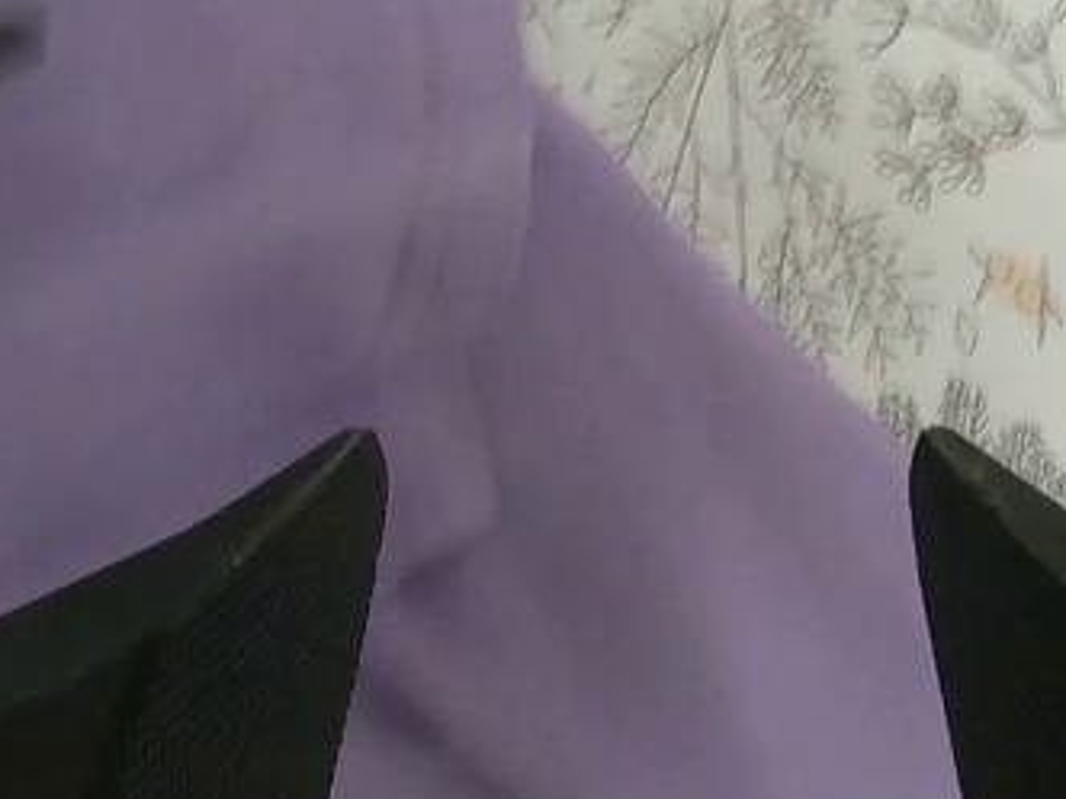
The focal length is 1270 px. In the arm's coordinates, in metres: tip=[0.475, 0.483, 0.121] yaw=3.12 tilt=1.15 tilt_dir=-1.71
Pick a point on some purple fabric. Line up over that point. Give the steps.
Purple fabric: pixel (280, 206)
Where the gripper would land: (529, 518)
Gap right in the picture ≈ -0.048 m
Gap up in the picture ≈ 0.055 m
Picture right, in the arm's axes = (cos(yaw), sin(yaw)) = (cos(3.12), sin(3.12)) = (-1.000, 0.022)
Picture up, in the arm's axes = (-sin(yaw), cos(yaw)) = (-0.022, -1.000)
Move = gap right · picture right + gap up · picture up = -0.048 · (-1.000, 0.022) + 0.055 · (-0.022, -1.000) = (0.047, -0.056) m
Target = tip + move = (0.475, 0.483) + (0.047, -0.056) = (0.522, 0.427) m
Length of the move = √(0.047² + (-0.056)²) = 0.073 m
Lined up to begin with (within 0.02 m)? 0.073 ≥ 0.02, so no
